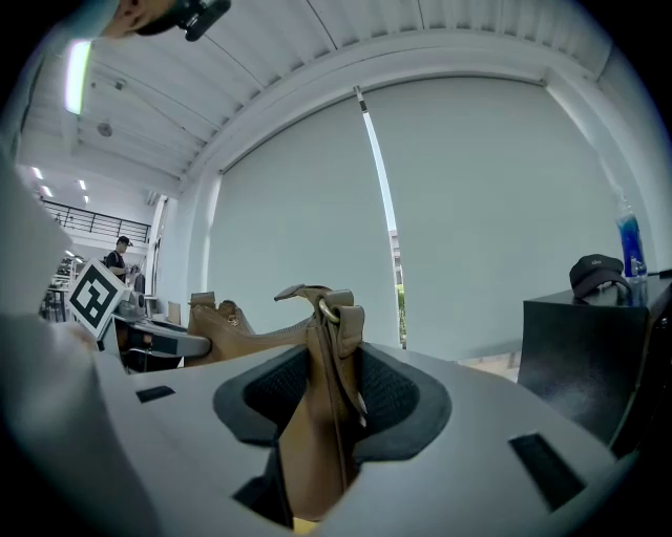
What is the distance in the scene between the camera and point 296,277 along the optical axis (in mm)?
902

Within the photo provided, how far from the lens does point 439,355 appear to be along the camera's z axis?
0.543 meters

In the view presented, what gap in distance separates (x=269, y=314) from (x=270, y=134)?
159.3 centimetres

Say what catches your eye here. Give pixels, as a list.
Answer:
- dark cap (595, 274)

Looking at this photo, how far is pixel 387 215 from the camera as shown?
71.6cm

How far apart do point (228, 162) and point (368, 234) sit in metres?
1.885

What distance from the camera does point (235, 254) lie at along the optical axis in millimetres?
1185

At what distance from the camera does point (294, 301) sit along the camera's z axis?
0.892 m

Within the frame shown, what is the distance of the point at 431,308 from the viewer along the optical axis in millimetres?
588

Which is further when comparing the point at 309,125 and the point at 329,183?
the point at 309,125

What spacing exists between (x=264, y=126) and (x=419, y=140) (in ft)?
4.523

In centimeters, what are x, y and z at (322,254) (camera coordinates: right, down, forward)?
(-6.0, -5.5, 84.6)

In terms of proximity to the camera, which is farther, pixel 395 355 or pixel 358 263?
pixel 358 263

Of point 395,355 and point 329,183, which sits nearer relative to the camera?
point 395,355

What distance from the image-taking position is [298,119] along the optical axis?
107.1 cm

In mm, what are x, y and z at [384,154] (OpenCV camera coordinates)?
(280, -605, 747)

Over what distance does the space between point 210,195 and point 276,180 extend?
1.084 m

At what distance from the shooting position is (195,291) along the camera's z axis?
1.284 m
